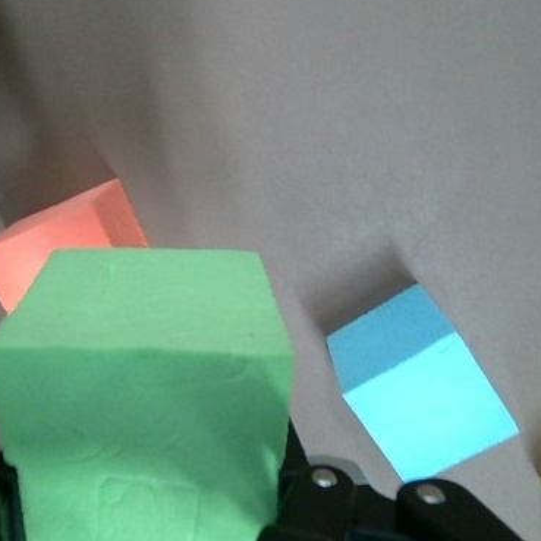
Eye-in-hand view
Input: Sorting the orange block at [97, 219] and the blue block at [414, 381] by pixel row counted from the top, largest first, which ends up first in the list: the blue block at [414, 381] or the orange block at [97, 219]?
[a] the orange block
[b] the blue block
Output: [b] the blue block
Input: Which wording, closer to or farther from, turns 'the orange block at [97, 219] is ___ the lens than the green block at [142, 365]' into a correct statement?
[a] closer to
[b] farther from
Output: [b] farther from
Input: From the camera's view, to catch the blue block at [414, 381] before it topples sideways into the orange block at [97, 219], put the support on its right or left side?
[a] left
[b] right
Output: [a] left
Input: In the camera image, the blue block at [414, 381] is present on which side of the orange block at [97, 219]: right or left?
[a] right
[b] left
Output: [a] right
